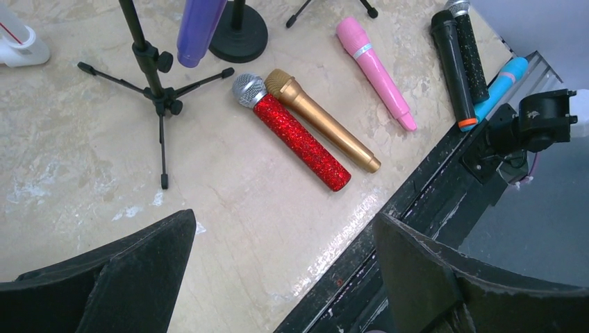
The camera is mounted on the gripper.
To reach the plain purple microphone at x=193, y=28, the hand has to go left.
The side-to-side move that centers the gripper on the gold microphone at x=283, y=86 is 1.7 cm to the left.
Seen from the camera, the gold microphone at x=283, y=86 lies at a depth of 46.1 cm.
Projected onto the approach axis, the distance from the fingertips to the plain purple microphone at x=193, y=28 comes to 21.0 cm.
